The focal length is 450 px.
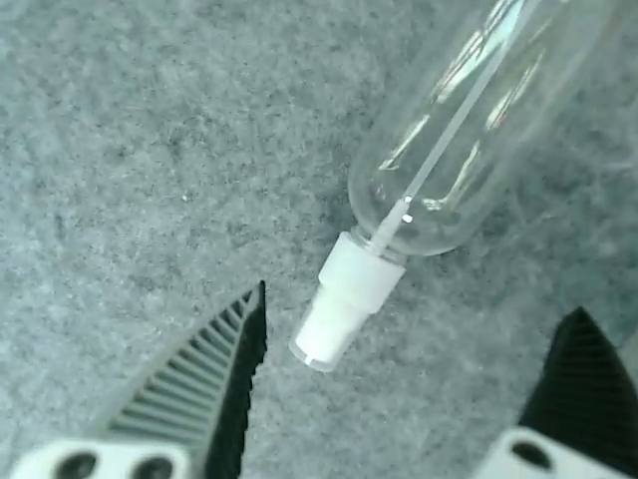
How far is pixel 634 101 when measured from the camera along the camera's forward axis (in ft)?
0.507

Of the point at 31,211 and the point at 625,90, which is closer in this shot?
the point at 625,90

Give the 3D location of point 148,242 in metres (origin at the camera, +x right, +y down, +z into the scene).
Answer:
(-0.070, 0.000, 0.184)

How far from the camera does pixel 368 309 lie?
14.9 centimetres

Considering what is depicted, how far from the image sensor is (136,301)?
0.619 ft

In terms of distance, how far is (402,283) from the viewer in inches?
6.80

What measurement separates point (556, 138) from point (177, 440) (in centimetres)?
15.2

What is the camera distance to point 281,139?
0.171m

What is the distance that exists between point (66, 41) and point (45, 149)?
0.044 meters

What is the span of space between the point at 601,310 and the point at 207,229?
15.1 cm

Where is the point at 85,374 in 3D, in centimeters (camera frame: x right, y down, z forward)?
(-10.2, 5.8, 19.7)

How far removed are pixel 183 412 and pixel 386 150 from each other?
117 mm

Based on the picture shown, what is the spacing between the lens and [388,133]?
0.166m

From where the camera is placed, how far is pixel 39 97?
182 mm

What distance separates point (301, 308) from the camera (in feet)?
0.589

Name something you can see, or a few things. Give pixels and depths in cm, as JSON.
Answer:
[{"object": "capped bottle", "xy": [478, 131], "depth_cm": 16.2}]

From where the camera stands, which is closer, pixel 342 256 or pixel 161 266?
pixel 342 256
